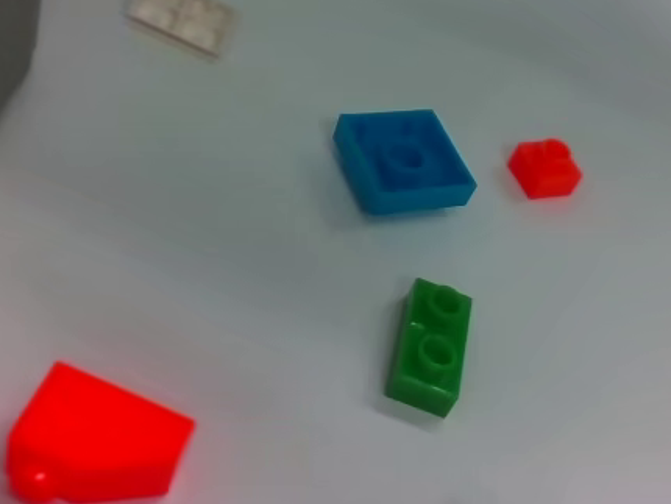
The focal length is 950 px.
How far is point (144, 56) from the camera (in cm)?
29.0
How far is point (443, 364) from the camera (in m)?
0.226
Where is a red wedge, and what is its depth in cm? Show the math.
Position in the image: (97, 434)
Opposite edges: (15, 421), (170, 484)
Size in pixels = √((170 − 15)² + (484 − 421)²) = 167 px
Actual size ≈ 3.3 cm
Distance = focal length × actual size ÷ size in pixels = 950 × 3.3 ÷ 167 = 18.8 cm
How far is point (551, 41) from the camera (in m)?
0.354
